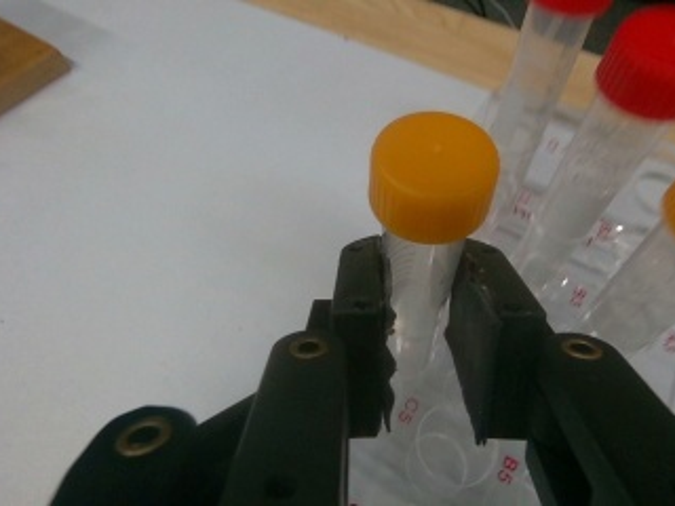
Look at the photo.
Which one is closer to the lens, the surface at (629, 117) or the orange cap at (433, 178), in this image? orange cap at (433, 178)
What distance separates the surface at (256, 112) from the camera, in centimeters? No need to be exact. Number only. 26
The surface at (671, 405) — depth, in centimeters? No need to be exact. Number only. 16
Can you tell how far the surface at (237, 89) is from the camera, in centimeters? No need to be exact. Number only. 27
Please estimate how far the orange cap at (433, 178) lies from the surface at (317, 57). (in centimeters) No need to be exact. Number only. 26
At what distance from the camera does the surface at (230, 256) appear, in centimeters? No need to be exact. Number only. 21
